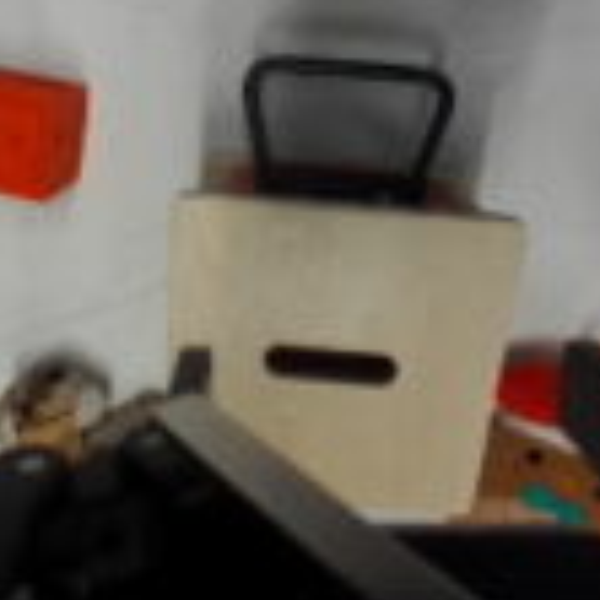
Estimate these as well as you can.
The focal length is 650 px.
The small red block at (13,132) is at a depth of 32.9 centimetres.
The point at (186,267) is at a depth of 29.4 centimetres.
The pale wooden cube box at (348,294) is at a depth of 29.9 centimetres.
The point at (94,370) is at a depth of 43.8 centimetres.
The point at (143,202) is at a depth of 39.4 centimetres.
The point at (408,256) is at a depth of 29.2 centimetres.
